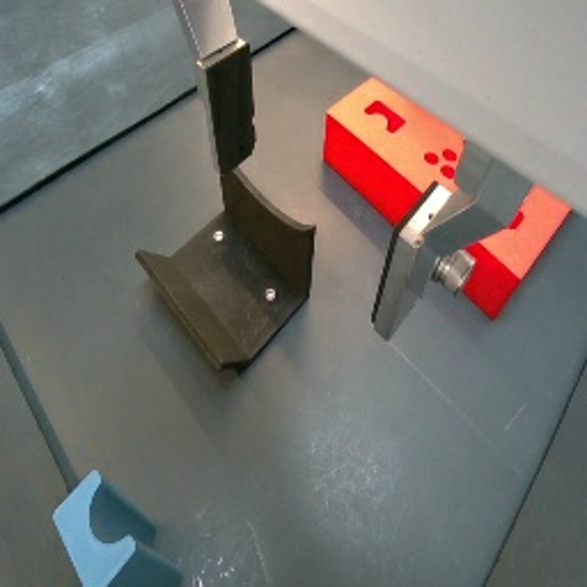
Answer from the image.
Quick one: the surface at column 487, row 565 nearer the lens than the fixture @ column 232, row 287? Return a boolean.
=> true
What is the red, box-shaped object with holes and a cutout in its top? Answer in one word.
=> Block
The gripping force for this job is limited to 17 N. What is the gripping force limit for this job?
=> The gripping force limit is 17 N.
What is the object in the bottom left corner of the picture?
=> A blue piece with a curved notch
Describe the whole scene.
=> A gripper with two metal fingers reaches over a dark grey work surface. A black cradle-shaped part with two screws sits near the middle, and a red block with holes and cutouts lies behind the right finger. A blue piece with a curved notch is at the lower left.
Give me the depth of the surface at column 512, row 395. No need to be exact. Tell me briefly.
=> Looks like 12 inches.
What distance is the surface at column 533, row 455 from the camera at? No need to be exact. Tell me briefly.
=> Roughly 11 inches.
